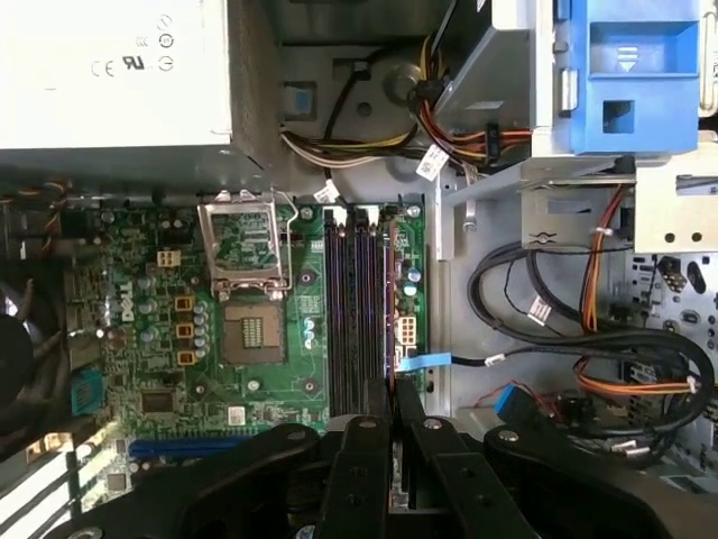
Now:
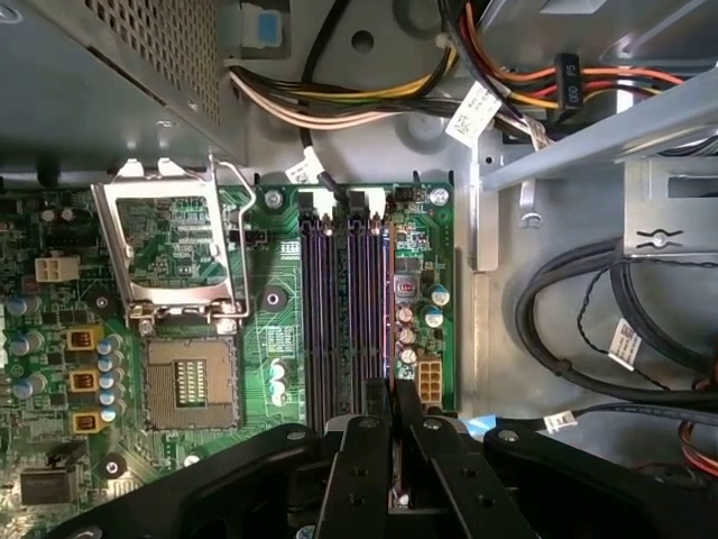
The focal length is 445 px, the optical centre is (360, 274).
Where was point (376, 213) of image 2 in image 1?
[373, 222]
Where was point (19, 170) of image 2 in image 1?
[140, 194]
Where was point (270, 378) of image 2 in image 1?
[304, 330]
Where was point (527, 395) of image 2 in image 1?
[476, 344]
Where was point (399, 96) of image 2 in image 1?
[388, 146]
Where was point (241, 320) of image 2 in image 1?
[286, 291]
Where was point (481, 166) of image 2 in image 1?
[442, 191]
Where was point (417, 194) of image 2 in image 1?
[400, 210]
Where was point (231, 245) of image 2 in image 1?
[280, 243]
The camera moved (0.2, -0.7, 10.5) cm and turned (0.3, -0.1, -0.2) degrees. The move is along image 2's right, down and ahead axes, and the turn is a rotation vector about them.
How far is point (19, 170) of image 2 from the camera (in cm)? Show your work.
Match in image 1: (140, 194)
Lens distortion: small
Corrected for the turn = (140, 194) rotated by (-0.3, 0.1, 0.2) degrees = (141, 196)
Disparity in x = 141 − 19 = 122 px
Pixels from centre = 141 − 360 = -219 px
Depth = (focal length × move right − pixels from centre × move ahead) ÷ disparity = (445 × 0.2 − (-219) × 10.5) ÷ 122 = (89 − (-2299.5)) ÷ 122 = 2388.5 ÷ 122 = 19.6 cm
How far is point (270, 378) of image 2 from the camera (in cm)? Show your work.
Match in image 1: (304, 330)
Lens distortion: small
Corrected for the turn = (304, 330) rotated by (-0.3, 0.1, 0.2) degrees = (305, 332)
Disparity in y = 332 − 378 = -46 px
Pixels from centre = 332 − 274 = 58 px
Depth = (focal length × move down − pixels from centre × move ahead) ÷ disparity = (445 × (-0.7) − 58 × 10.5) ÷ (-46) = (-311.5 − 609) ÷ (-46) = -920.5 ÷ (-46) = 20.0 cm
